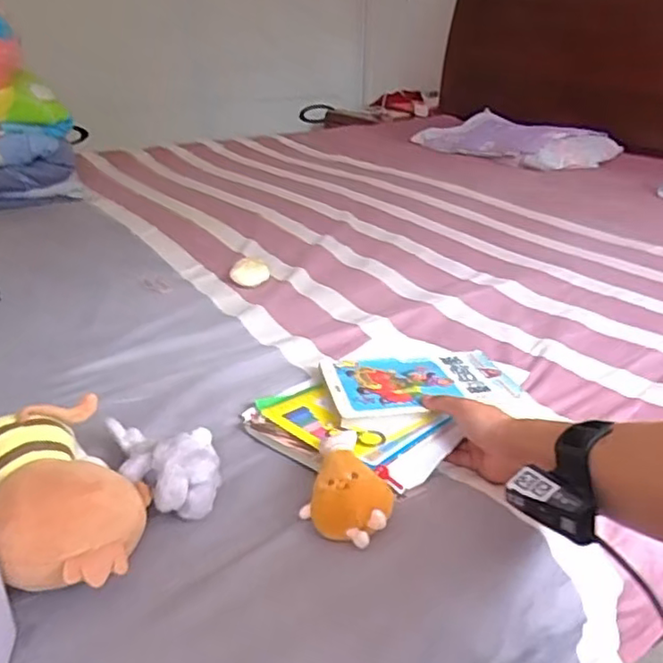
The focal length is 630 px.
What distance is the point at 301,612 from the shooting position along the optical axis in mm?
457

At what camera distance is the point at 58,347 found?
2.859 ft

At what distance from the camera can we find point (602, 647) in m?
0.57

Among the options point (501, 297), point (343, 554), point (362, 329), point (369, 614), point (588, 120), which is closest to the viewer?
point (369, 614)

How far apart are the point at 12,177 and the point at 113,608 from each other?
3.994 ft

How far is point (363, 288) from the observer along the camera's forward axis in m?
1.06

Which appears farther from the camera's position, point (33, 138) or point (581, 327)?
point (33, 138)

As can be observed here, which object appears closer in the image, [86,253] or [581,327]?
[581,327]

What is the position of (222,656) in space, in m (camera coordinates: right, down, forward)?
(-0.073, 0.218, 0.422)

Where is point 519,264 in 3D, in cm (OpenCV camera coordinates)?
(36.0, -12.9, 120.5)

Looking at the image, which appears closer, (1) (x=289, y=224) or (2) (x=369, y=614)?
(2) (x=369, y=614)

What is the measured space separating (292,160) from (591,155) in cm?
93.7

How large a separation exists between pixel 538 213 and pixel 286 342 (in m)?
0.88

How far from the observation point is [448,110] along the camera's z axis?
2.69 m

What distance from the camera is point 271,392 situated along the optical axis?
766 mm

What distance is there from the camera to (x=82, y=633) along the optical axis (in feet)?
1.44

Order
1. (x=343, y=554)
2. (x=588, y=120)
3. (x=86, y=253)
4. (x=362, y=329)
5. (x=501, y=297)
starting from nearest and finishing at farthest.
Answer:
(x=343, y=554)
(x=362, y=329)
(x=501, y=297)
(x=86, y=253)
(x=588, y=120)

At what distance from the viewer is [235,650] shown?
0.43 m

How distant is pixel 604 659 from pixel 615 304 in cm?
60.8

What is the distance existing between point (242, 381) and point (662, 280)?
2.685ft

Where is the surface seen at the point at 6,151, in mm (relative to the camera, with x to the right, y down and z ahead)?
(-705, -391, 1364)

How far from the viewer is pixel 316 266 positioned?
3.737 ft

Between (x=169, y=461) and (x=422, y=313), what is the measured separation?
0.53m
